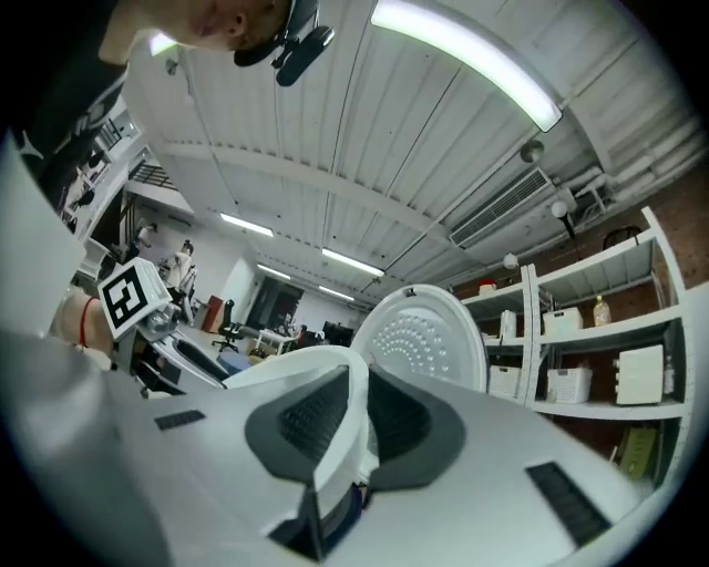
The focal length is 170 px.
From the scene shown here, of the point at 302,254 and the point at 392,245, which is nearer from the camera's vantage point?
the point at 392,245

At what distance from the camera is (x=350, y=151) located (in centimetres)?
147.1

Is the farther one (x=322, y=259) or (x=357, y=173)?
(x=322, y=259)

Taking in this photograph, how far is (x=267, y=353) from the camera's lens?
3022 millimetres

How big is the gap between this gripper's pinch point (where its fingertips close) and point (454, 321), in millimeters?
116

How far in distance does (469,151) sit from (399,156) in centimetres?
66.0

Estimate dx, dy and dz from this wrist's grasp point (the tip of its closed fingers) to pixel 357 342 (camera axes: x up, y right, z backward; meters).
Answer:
(-0.054, 0.004, -0.188)

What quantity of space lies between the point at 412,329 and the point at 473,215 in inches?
82.42

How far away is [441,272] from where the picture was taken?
3.040m

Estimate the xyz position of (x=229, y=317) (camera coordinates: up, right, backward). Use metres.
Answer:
(-0.744, -2.906, -3.187)

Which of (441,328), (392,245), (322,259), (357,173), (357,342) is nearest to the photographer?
(441,328)

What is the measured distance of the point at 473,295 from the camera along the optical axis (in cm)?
211.4

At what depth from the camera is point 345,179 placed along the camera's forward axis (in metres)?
1.815

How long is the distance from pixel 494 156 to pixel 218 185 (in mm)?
4134

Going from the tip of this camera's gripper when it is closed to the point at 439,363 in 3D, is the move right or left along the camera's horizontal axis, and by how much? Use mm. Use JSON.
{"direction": "right", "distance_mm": 92}

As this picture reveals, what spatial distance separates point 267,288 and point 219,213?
8.551 ft

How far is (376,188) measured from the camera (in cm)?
185.1

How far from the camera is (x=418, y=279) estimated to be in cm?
362.8

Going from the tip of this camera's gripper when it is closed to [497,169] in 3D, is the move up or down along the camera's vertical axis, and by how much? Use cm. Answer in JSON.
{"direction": "up", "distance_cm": 112.5}

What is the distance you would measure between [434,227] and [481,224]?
59.5cm

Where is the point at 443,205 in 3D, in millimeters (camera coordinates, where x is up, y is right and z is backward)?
(936, 1004, -1748)

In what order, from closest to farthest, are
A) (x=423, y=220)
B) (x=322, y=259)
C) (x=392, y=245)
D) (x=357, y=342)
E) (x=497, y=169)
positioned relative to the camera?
1. (x=357, y=342)
2. (x=497, y=169)
3. (x=423, y=220)
4. (x=392, y=245)
5. (x=322, y=259)

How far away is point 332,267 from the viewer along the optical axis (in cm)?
434.0

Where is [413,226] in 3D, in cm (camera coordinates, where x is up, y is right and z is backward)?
(71.9, 68.1, -195.6)

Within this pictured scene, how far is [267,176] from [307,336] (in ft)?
12.542

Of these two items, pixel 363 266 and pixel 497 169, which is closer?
pixel 497 169

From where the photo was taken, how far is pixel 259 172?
6.380ft
